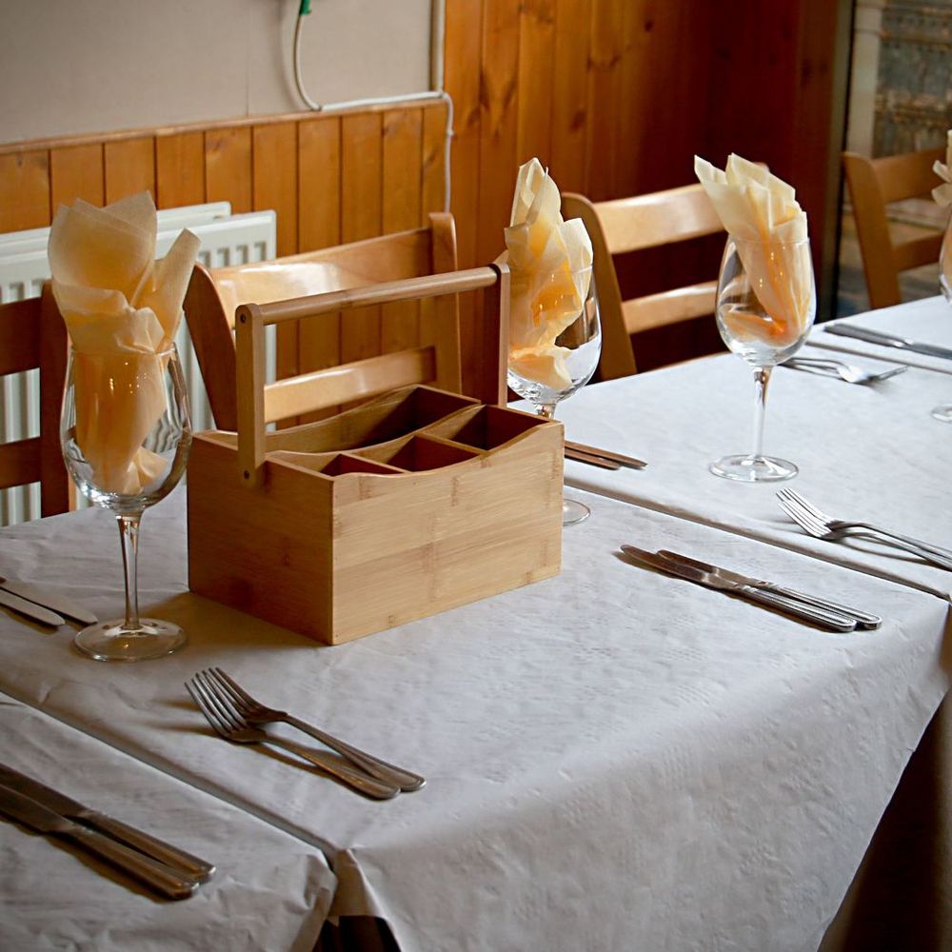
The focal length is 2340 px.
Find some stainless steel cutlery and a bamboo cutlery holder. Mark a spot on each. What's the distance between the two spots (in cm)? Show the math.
Stainless steel cutlery: at (745, 590), depth ≈ 167.8 cm
Bamboo cutlery holder: at (374, 489), depth ≈ 156.0 cm
Gap across the image ≈ 27.1 cm
Depth gap = 167.8 − 156.0 = 11.8 cm
Distance = √(gap across the image² + depth gap²) = √(27.1² + 11.8²) = 29.6 cm
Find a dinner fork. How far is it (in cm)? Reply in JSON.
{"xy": [325, 738], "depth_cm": 143.0}
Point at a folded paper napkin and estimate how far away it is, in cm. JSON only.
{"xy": [117, 329], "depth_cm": 149.8}
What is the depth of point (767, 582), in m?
1.706
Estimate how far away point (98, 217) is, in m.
1.520
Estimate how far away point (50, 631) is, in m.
1.595
